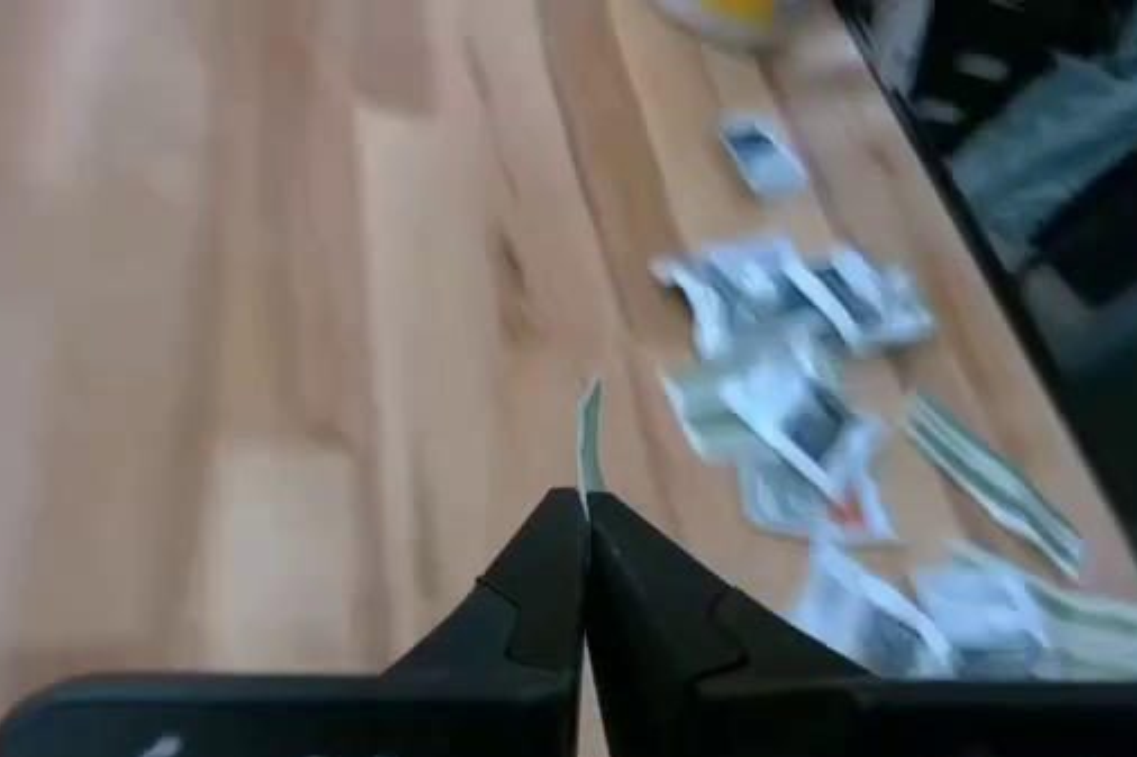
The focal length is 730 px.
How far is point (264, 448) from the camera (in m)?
0.199
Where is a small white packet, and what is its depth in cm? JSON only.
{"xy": [852, 609], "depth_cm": 23.6}
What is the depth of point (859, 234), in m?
0.347
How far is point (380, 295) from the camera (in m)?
0.237
